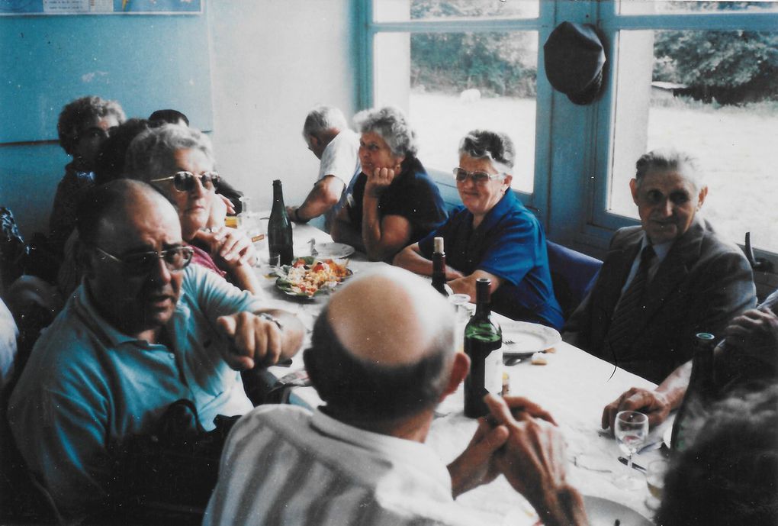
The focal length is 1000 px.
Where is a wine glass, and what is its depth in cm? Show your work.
Position in the image: (631, 439)
Edges: (630, 411), (631, 488)
Span in pixels = √((631 − 630)² + (488 − 411)²) = 77 px
Physical span ≈ 14.8 cm
Depth = focal length × physical span / span in pixels = 1000 × 14.8 / 77 = 192.2 cm
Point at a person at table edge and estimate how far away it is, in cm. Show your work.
Position in the image: (133, 346)
Edges: (49, 491), (190, 248)
Span in pixels = √((190 − 49)² + (491 − 248)²) = 281 px
Physical span ≈ 49.2 cm
Depth = focal length × physical span / span in pixels = 1000 × 49.2 / 281 = 175.1 cm
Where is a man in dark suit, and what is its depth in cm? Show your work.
Position in the image: (663, 275)
Edges: (631, 371), (694, 159)
Span in pixels = √((694 − 631)² + (371 − 159)²) = 221 px
Physical span ≈ 51.6 cm
Depth = focal length × physical span / span in pixels = 1000 × 51.6 / 221 = 233.5 cm
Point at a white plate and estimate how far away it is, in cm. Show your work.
Position in the image: (528, 337)
Edges: (503, 338), (560, 337)
Span in pixels = √((560 − 503)² + (338 − 337)²) = 57 px
Physical span ≈ 13.8 cm
Depth = focal length × physical span / span in pixels = 1000 × 13.8 / 57 = 242.1 cm
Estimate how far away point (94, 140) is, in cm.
185.9
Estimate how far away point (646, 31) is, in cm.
273.8
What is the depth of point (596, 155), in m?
3.009
